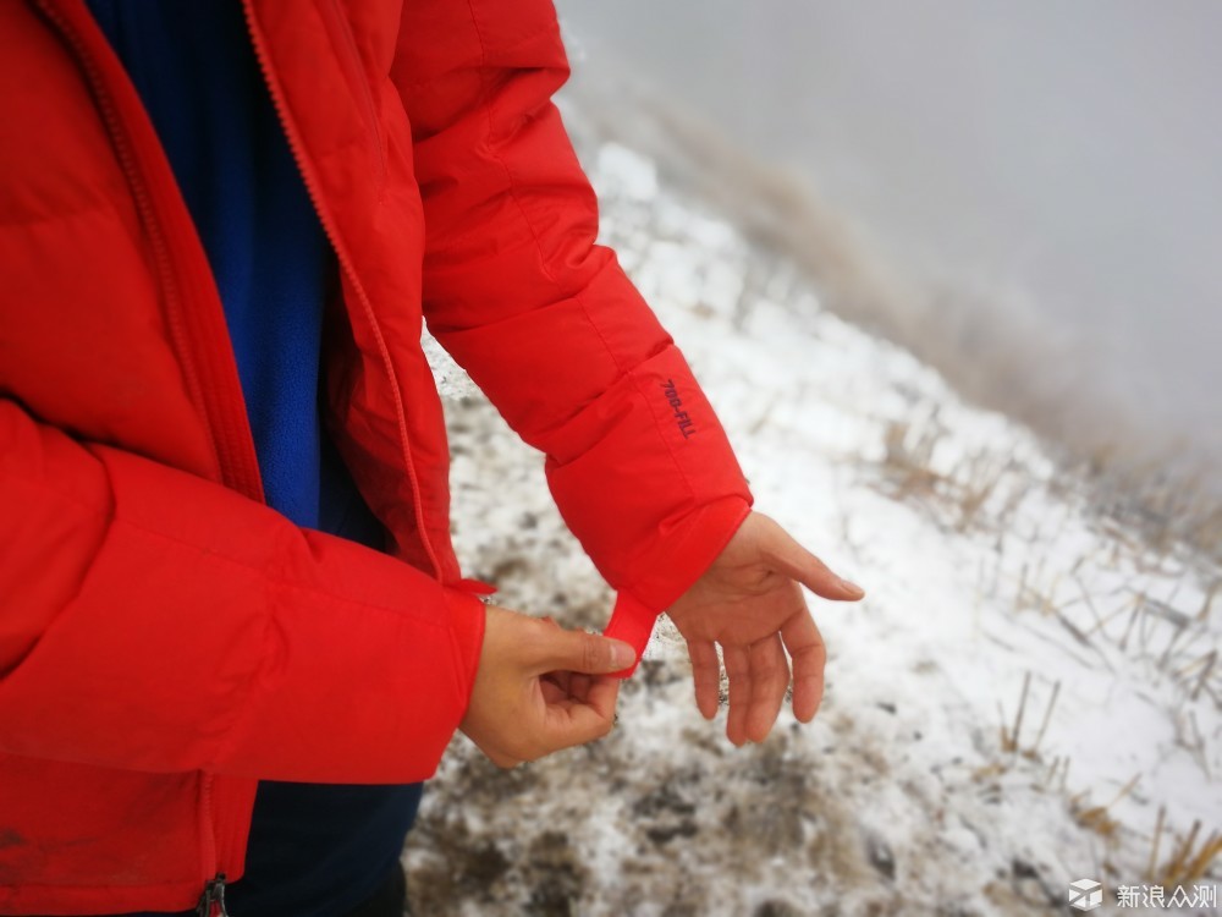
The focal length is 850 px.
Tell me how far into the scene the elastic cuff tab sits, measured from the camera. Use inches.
20.7 inches
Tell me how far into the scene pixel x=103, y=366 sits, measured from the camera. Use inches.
13.3 inches
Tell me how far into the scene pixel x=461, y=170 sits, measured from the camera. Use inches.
18.8 inches
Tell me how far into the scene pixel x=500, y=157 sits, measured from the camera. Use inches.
19.0 inches
